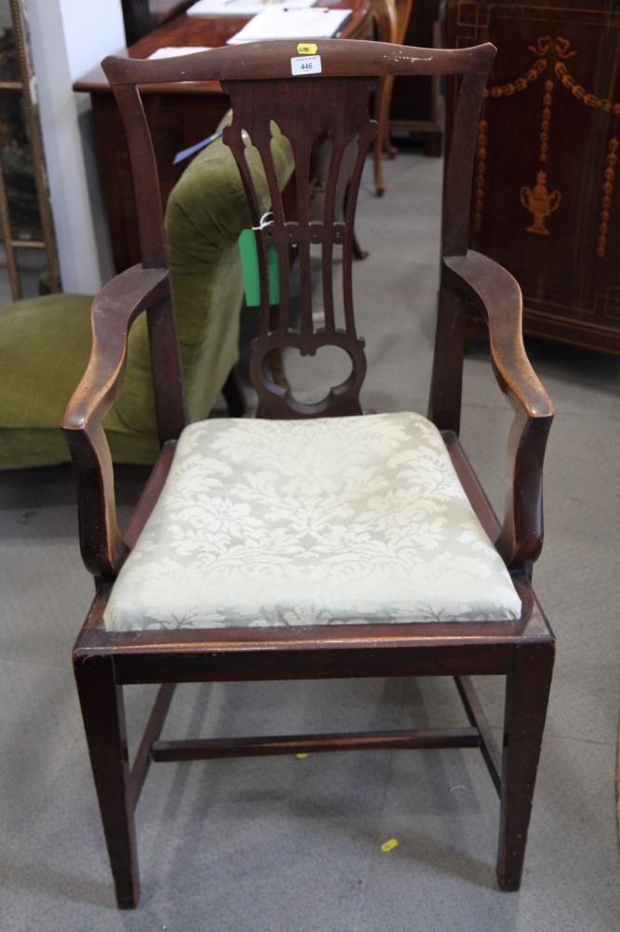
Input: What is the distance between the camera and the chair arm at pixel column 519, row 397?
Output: Somewhere near 1.71 m.
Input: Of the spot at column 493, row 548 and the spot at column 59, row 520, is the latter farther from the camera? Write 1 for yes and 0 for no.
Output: 1
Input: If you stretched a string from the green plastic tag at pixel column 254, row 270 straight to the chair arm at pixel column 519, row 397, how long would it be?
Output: The distance is about 0.50 m.
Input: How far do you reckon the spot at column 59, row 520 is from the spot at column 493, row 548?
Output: They're about 1.12 m apart.
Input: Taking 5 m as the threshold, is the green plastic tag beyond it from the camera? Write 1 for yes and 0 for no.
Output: 0
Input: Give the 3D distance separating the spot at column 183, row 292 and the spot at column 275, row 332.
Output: Roughly 0.25 m in a straight line.
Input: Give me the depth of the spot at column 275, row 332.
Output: 2.09 m from the camera.
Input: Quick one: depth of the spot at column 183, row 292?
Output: 2.28 m from the camera.
